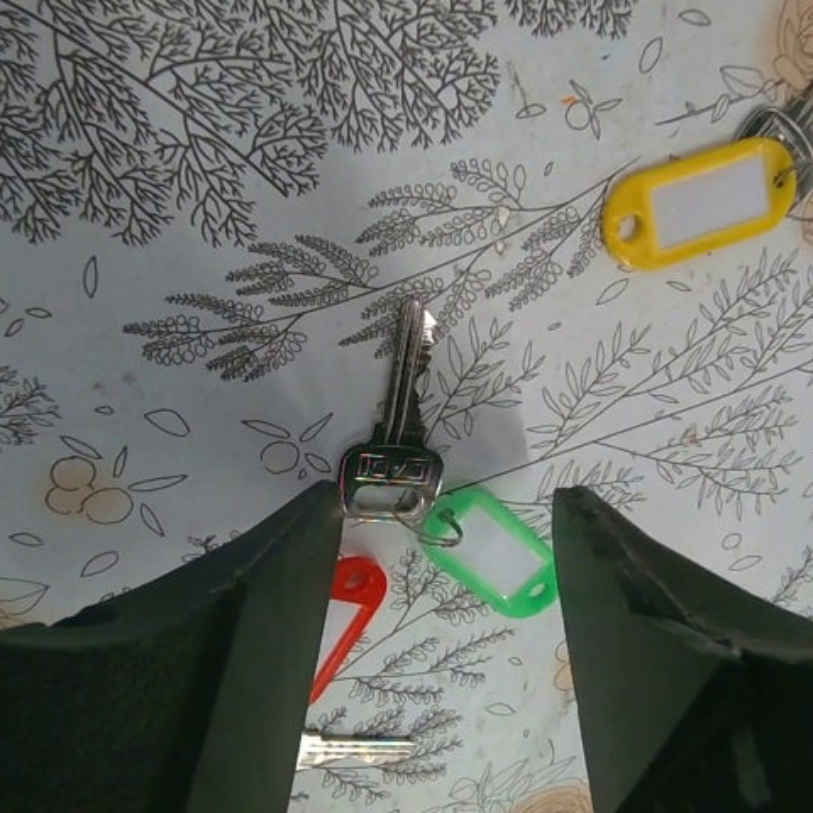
- Is the green-tagged key at 405,407 close enough for the gripper's fingertips, given they can travel 0.011 m at most? Reply YES or NO.
- NO.
- In the photo, is the green-tagged key at 405,407 right or left of the yellow-tagged key at 698,200?
- Left.
- What lateral direction should the gripper take to approach the red-tagged key at 346,610?
- Left.
- To place the red-tagged key at 346,610 at the yellow-tagged key at 698,200, would a person move it down or up in the picture?
- Up.
